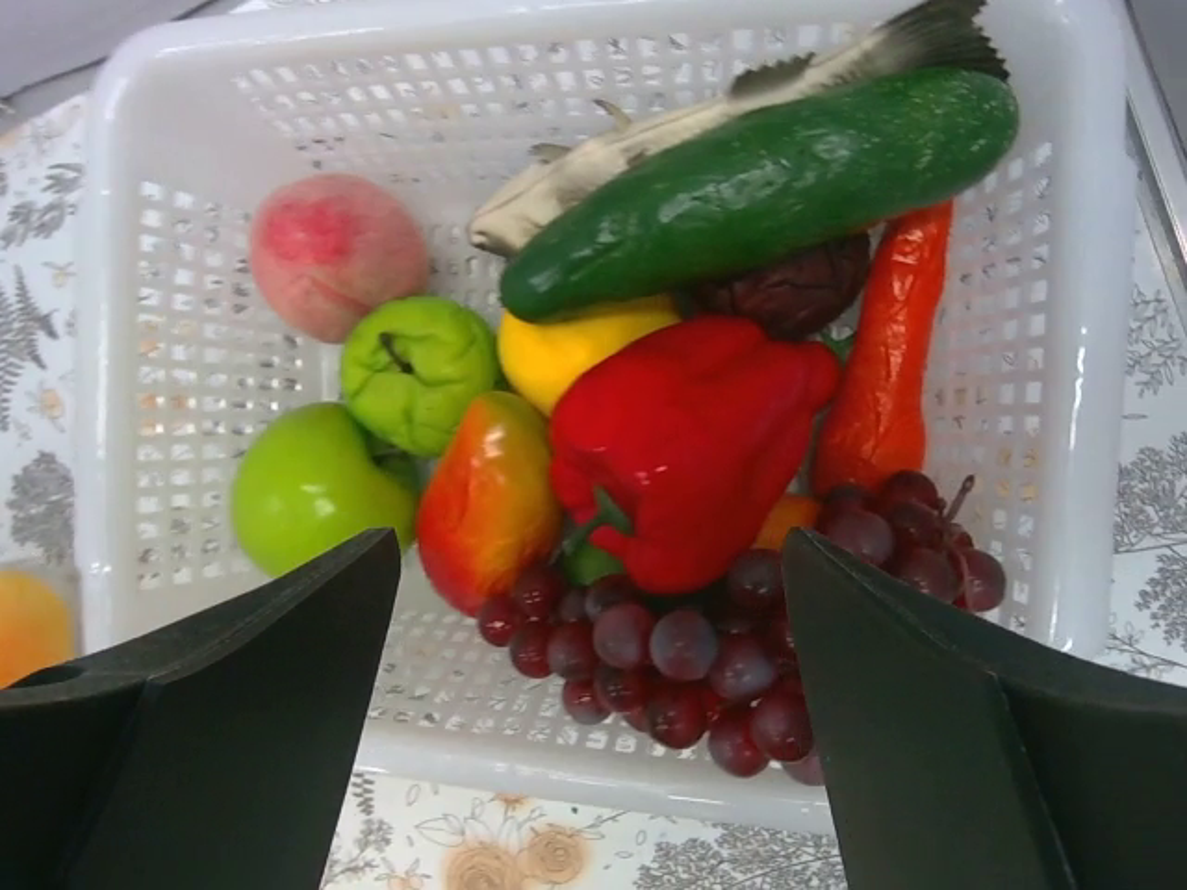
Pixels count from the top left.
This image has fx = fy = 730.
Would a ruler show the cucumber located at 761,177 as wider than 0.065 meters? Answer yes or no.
no
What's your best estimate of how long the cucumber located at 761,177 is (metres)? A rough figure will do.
0.17 meters
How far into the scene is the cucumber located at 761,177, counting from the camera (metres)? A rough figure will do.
0.22 meters
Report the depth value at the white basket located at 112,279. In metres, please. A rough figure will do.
0.28 meters
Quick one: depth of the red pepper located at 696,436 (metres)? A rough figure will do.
0.22 meters
